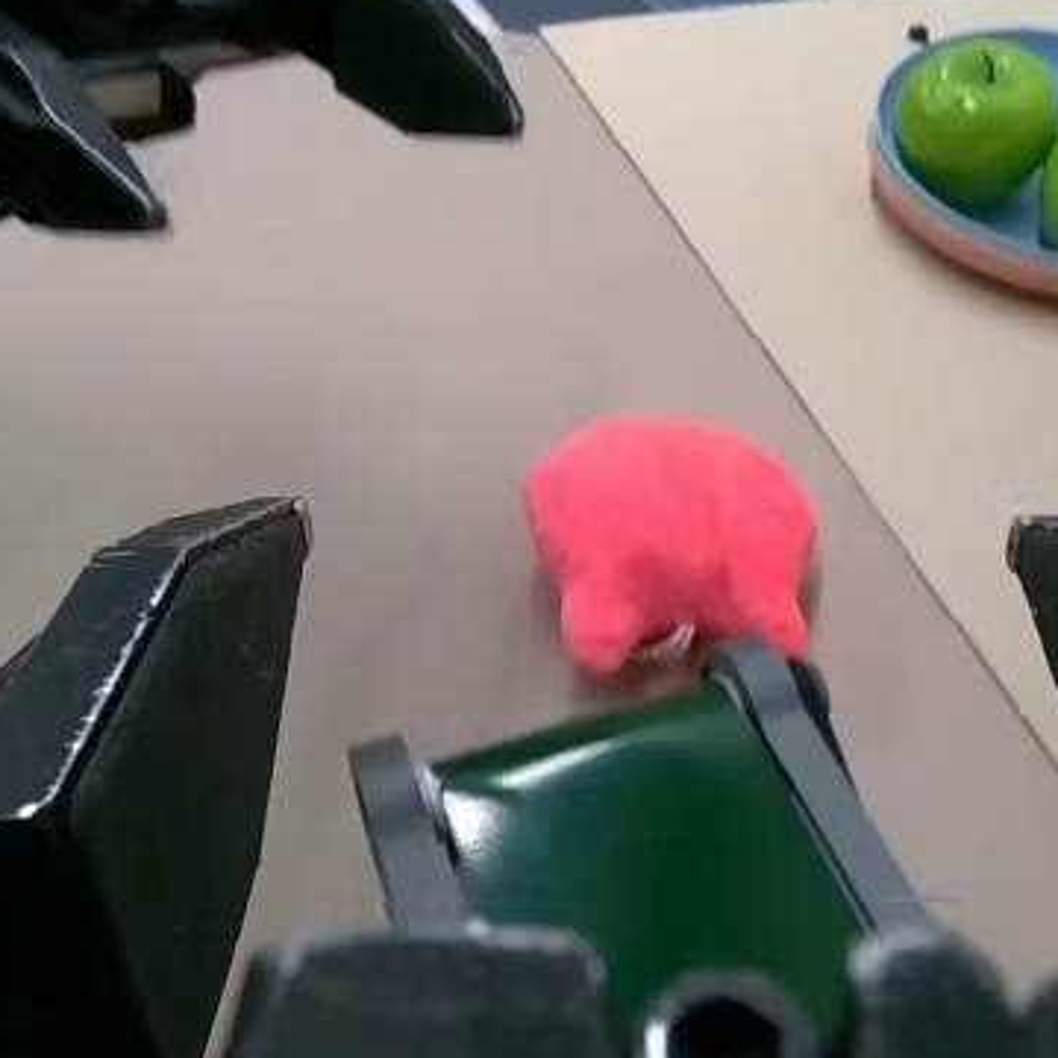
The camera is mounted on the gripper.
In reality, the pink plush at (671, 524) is 0.090m wide.
